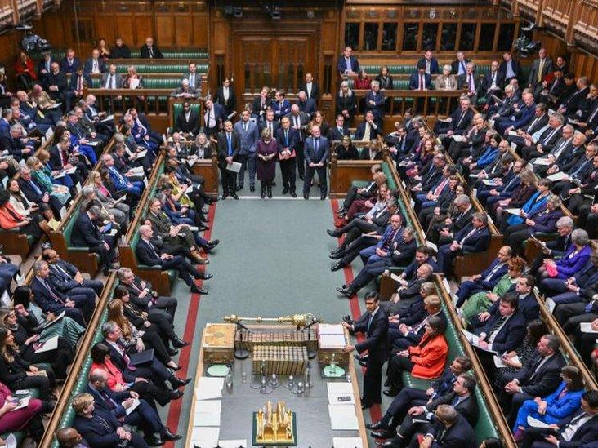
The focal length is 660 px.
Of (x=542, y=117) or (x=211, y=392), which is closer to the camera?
(x=211, y=392)

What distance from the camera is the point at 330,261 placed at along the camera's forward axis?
9.85 meters

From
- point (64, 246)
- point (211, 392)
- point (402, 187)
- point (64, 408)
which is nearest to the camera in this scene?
point (64, 408)

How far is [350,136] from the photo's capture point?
1285 cm

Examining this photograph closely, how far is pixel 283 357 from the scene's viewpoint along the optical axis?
673 centimetres

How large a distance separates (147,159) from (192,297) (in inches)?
140

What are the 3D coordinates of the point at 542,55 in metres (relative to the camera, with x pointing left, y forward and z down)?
(-4.93, 13.62, -3.42)

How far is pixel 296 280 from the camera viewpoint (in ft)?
30.5

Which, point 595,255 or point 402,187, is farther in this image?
point 402,187

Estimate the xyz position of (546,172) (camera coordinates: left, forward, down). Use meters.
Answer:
(-3.83, 10.37, -0.80)

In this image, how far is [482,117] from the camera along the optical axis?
1180 centimetres

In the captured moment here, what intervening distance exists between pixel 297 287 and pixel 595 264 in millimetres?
3719

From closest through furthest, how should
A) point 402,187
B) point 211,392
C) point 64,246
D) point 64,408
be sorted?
point 64,408 → point 211,392 → point 64,246 → point 402,187

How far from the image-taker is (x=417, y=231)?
8726 mm

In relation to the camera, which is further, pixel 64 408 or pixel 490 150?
pixel 490 150

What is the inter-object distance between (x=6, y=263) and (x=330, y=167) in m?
6.13

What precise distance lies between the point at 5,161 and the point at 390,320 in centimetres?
637

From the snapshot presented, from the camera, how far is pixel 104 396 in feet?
19.0

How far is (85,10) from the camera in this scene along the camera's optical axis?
15770 millimetres

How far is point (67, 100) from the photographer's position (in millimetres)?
13585

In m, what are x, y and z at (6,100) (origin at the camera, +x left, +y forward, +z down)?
(5.53, 12.32, -2.33)

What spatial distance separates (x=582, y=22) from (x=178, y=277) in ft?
25.5

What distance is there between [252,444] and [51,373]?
6.98 feet
